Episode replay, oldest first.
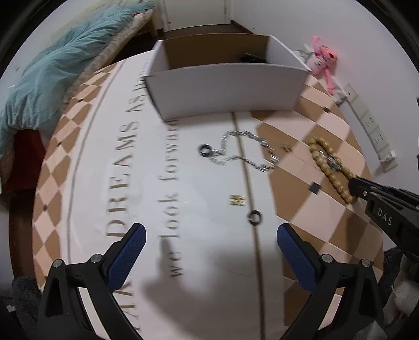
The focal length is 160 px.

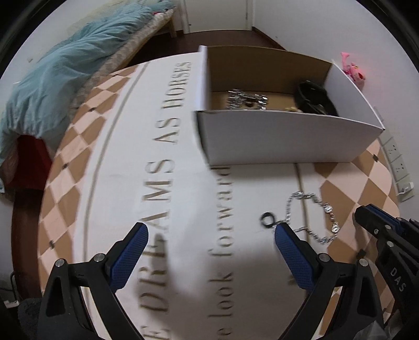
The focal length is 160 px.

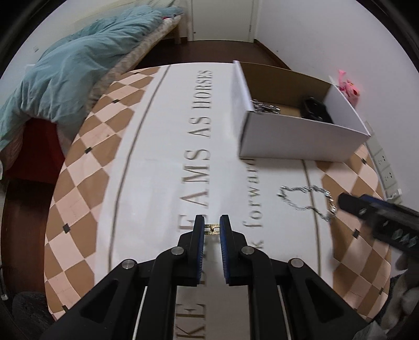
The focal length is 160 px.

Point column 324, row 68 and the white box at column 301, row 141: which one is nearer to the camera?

The white box at column 301, row 141.

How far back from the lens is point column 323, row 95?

204 millimeters.

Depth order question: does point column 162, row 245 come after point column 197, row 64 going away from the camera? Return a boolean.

False

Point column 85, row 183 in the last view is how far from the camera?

168 millimeters.

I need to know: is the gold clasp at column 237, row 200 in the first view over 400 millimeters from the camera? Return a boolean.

False

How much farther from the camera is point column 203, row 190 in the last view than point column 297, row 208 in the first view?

27 millimeters.

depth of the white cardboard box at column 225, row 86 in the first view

151 millimeters.

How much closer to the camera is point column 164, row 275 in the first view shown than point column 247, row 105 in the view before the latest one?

57 millimeters.

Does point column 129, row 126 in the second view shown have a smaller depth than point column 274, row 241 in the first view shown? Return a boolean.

False

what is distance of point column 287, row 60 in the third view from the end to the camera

156 millimeters.

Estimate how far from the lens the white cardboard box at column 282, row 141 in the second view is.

114 millimeters.

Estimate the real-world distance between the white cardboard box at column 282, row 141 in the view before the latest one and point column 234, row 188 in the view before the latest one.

59 millimeters.

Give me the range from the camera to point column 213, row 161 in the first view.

165 millimeters.

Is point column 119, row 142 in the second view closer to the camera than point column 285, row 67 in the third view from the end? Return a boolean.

False

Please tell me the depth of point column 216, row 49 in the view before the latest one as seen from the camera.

139 millimeters.

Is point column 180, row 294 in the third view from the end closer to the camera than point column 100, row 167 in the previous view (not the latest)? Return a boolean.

True

